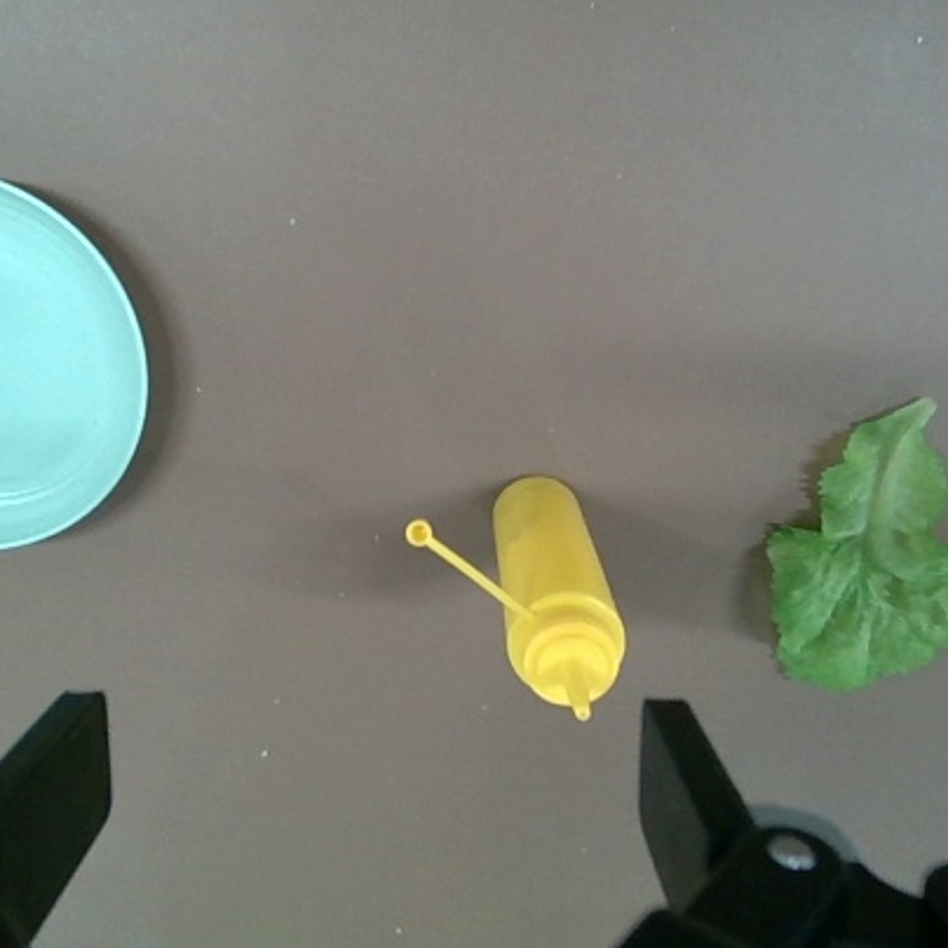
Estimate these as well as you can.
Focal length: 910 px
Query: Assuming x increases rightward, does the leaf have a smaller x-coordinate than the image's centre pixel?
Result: No.
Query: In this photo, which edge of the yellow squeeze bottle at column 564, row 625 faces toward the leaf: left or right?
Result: Right.
